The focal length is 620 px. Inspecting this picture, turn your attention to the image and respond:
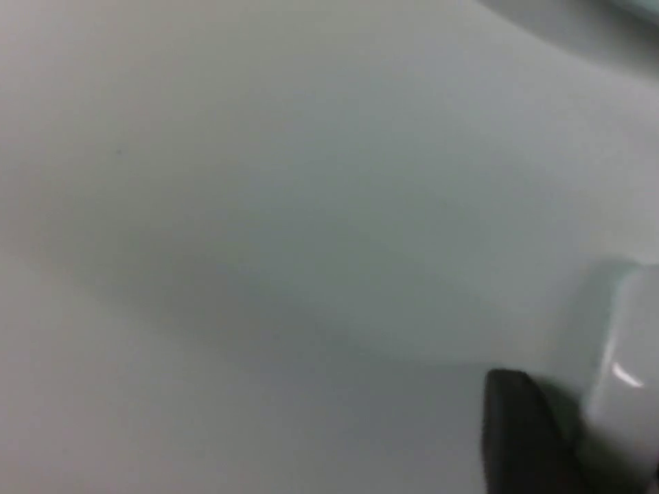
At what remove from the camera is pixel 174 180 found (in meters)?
0.123

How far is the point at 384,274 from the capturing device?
123 millimetres

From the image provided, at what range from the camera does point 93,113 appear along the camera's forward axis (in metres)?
0.122

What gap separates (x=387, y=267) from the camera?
0.122 meters

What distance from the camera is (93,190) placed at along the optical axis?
124 millimetres

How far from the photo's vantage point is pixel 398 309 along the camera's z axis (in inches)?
4.86

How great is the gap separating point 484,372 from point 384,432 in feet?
0.079

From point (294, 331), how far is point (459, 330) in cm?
3.3

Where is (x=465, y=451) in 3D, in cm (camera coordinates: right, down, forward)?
(1.9, 2.9, 8.8)

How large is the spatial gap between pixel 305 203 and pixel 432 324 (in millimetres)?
35

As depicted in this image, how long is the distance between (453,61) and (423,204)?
0.027 meters

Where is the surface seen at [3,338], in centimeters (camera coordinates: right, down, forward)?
(-6.5, 1.8, 13.0)

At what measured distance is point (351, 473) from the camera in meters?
0.129

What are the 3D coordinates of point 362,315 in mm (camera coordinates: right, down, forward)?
(7, 14, 124)

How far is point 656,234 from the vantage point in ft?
0.387

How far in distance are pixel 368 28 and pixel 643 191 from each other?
2.40 inches

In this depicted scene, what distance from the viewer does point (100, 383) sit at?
5.12 inches
